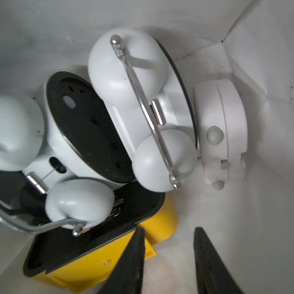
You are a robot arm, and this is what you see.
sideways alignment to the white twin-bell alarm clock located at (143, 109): left 14 mm
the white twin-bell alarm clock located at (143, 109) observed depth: 101 mm
